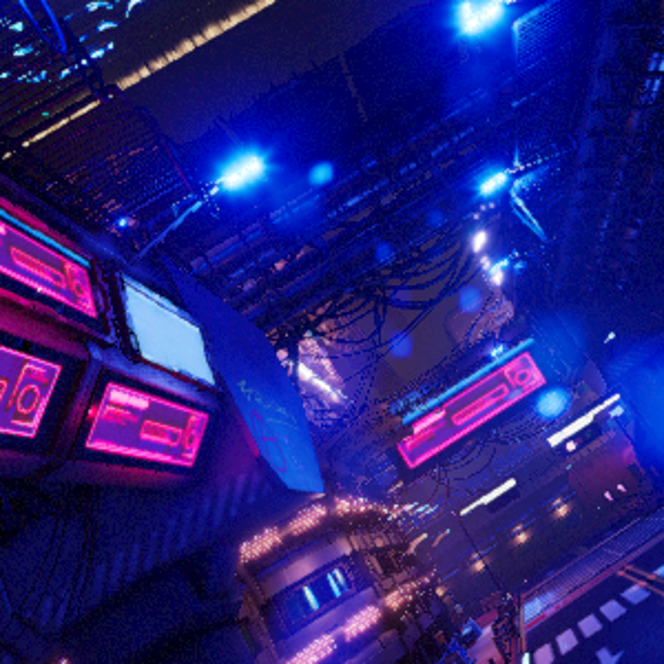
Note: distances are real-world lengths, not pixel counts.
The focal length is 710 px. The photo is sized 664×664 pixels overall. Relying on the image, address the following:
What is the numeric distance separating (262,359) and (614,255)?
16830mm

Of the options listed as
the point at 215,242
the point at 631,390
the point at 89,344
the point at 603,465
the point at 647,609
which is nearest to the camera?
the point at 89,344

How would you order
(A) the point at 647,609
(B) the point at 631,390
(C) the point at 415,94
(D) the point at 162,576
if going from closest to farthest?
(D) the point at 162,576 → (A) the point at 647,609 → (C) the point at 415,94 → (B) the point at 631,390

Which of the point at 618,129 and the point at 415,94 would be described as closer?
the point at 618,129

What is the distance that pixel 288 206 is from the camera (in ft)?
86.5

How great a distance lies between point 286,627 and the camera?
30.3 metres

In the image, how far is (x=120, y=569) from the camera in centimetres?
1587

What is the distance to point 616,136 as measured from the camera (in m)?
19.0

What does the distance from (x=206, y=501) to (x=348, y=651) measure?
17484 mm

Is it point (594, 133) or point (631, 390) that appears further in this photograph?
point (631, 390)

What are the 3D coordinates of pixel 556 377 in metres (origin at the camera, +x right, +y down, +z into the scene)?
(17.47, 3.37, 53.19)

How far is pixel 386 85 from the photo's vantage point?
24.8 meters

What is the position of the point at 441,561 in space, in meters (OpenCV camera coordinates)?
(11.64, 23.11, 73.79)

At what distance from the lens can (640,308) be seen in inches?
1305

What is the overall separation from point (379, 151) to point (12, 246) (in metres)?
18.6

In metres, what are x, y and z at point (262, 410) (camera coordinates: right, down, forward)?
(-1.54, 1.79, 17.46)

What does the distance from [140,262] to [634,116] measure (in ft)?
44.2

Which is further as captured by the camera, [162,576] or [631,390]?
[631,390]

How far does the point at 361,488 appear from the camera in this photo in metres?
48.1

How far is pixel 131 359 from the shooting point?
12.0 meters

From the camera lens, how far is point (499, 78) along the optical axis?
25.9m

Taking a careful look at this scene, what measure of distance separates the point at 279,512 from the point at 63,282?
29.9 ft

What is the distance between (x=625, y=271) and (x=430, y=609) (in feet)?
76.7
